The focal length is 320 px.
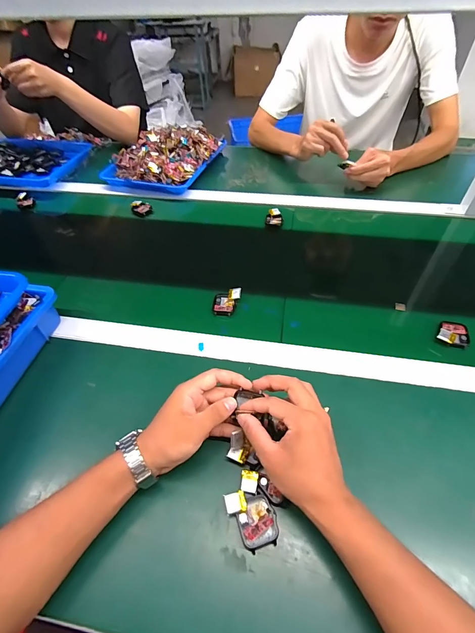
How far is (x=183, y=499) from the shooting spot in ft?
1.12

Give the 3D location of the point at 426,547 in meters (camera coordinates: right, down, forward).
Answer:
(0.187, 0.230, 0.315)

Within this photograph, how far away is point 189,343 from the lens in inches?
18.95

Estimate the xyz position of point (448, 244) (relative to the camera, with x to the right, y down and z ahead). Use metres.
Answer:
(0.497, -0.170, 0.745)

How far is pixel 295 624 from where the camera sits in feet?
0.93

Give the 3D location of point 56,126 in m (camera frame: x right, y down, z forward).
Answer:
(-0.582, -0.610, 1.019)

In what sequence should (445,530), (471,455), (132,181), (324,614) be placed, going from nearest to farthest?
1. (324,614)
2. (445,530)
3. (471,455)
4. (132,181)

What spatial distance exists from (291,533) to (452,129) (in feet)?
3.16

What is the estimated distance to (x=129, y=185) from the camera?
0.76 m

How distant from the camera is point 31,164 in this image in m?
0.83

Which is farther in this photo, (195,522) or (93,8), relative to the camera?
(195,522)

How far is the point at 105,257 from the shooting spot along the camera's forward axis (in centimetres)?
121.0

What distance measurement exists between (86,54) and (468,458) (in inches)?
50.14

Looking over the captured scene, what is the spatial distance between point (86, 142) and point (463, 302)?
1.12 m

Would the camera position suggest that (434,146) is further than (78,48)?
No

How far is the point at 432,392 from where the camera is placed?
414 millimetres

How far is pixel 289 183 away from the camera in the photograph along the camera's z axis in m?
0.82

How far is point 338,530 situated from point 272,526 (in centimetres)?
7.8

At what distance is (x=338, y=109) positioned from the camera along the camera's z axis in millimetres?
886

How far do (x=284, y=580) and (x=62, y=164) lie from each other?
951 millimetres

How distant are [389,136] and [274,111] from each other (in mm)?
367

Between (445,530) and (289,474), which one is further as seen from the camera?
(445,530)

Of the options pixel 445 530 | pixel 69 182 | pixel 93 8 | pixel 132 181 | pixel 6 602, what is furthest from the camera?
pixel 69 182
